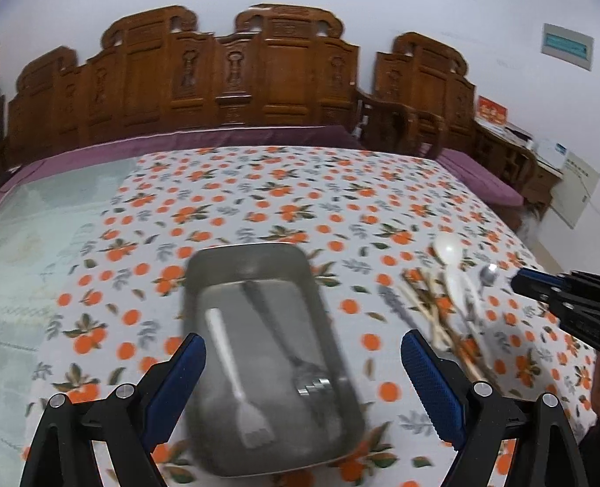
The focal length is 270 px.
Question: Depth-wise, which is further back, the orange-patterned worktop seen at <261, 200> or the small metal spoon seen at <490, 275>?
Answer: orange-patterned worktop

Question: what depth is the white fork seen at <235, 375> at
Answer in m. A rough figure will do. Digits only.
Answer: 0.21

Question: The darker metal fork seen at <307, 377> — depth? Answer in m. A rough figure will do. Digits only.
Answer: 0.22

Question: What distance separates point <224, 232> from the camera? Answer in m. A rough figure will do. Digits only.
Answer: 0.37

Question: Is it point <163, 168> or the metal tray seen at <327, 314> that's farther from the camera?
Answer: point <163, 168>

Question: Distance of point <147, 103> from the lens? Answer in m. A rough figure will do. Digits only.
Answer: 1.02

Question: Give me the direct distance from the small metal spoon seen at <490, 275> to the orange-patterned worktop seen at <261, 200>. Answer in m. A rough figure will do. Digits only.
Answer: 0.39

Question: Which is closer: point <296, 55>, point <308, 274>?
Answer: point <308, 274>

